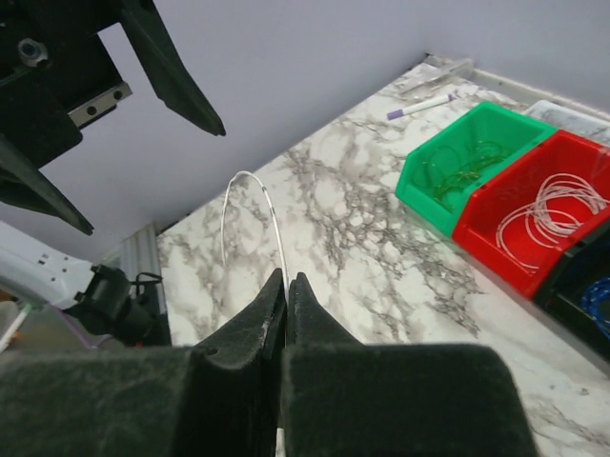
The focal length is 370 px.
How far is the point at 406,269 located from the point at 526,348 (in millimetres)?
170

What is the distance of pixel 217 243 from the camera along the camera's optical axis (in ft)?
2.35

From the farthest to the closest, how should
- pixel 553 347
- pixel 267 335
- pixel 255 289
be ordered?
pixel 255 289 → pixel 553 347 → pixel 267 335

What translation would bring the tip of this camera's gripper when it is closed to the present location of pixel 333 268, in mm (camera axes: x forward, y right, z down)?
(415, 44, 37)

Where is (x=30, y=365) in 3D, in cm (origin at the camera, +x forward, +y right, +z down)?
(3.3, -2.5, 1.2)

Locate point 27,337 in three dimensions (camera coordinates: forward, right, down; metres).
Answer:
(0.776, -0.591, 0.224)

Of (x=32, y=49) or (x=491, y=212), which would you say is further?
(x=491, y=212)

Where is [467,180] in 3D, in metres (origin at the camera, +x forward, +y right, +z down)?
(0.556, 0.239, -0.076)

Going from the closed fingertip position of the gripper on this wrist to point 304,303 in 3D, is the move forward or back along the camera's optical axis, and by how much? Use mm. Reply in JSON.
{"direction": "back", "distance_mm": 43}

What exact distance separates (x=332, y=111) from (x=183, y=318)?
555mm

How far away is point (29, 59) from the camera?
207mm

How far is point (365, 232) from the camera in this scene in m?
0.58

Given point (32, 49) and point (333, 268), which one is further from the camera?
point (333, 268)

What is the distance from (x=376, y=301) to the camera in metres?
0.50

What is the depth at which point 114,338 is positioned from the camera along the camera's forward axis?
0.61 m

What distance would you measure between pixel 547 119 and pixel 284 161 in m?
0.48

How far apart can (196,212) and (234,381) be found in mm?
805

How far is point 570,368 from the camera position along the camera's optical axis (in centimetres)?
36.5

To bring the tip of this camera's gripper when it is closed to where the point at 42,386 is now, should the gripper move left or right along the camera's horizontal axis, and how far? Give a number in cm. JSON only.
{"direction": "left", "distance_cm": 1.7}

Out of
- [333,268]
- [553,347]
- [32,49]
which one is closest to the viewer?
[32,49]

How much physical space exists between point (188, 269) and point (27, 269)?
26.4 centimetres

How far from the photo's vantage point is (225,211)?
762mm

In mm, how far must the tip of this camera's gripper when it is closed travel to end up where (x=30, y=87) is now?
187

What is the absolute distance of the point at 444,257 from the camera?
19.68 inches

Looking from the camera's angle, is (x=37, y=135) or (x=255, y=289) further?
(x=255, y=289)

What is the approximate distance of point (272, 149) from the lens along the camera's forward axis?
86.2 cm

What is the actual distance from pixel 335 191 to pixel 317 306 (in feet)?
1.89
